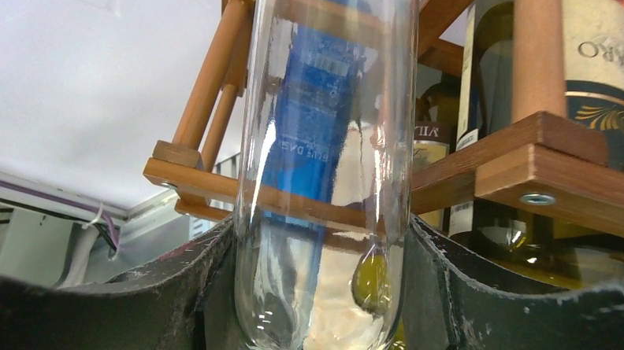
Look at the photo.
**Question:** If the wooden rack near x=541, y=157 gets towed away from the middle of the image, which side goes first, left or right?
**Answer:** right

**Question:** Taking leftward in the camera view as positive, is the sideways position of the bottle near x=564, y=255 minus that of the gripper positive or negative?
**Answer:** negative

